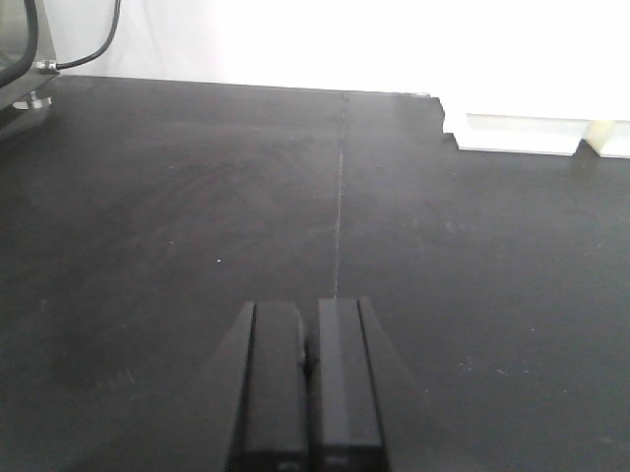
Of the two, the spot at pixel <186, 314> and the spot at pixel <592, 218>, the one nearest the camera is the spot at pixel <186, 314>.
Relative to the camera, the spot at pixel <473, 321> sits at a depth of 33.7 cm.
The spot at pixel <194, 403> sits 7.8 cm from the camera.
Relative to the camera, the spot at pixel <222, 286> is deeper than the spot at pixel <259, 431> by 28.7 cm.
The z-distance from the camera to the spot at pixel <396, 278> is 37.3 cm.
